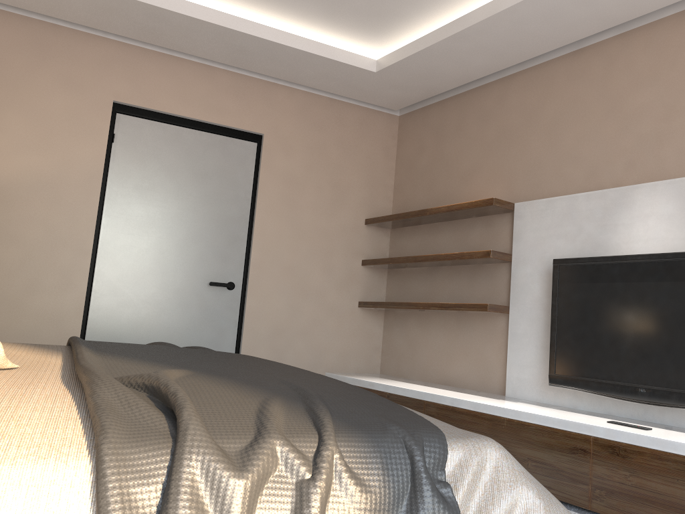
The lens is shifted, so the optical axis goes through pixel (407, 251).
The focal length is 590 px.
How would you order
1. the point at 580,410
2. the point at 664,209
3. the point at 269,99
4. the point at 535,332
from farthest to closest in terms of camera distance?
the point at 269,99 > the point at 535,332 > the point at 580,410 > the point at 664,209

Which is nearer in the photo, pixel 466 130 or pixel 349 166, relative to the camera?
pixel 466 130

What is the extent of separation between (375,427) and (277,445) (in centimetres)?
19

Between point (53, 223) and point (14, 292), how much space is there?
461mm

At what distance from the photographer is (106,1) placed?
3.40 metres

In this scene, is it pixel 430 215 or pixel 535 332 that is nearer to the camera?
pixel 535 332

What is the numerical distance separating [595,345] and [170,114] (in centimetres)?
312

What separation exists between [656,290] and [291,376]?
6.61 feet

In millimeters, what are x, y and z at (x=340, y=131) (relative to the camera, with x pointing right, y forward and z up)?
(-521, 4627, 940)

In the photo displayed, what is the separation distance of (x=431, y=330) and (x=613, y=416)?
154 centimetres

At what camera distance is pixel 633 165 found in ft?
10.4

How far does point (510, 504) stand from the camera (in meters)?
1.02

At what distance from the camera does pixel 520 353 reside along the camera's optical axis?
139 inches

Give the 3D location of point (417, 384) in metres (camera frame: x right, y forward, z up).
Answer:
(0.07, 3.97, -0.90)

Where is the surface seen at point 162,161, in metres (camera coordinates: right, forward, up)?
(-1.67, 4.01, 0.61)

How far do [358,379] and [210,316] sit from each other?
1117 millimetres

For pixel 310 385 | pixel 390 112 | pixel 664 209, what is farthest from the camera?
pixel 390 112

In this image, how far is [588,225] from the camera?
3286 millimetres

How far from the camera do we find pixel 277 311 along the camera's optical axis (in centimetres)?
427

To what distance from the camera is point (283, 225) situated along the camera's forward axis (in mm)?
4339

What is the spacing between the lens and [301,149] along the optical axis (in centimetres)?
445

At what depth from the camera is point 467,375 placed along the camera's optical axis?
12.8ft

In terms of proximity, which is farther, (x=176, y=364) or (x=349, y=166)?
(x=349, y=166)
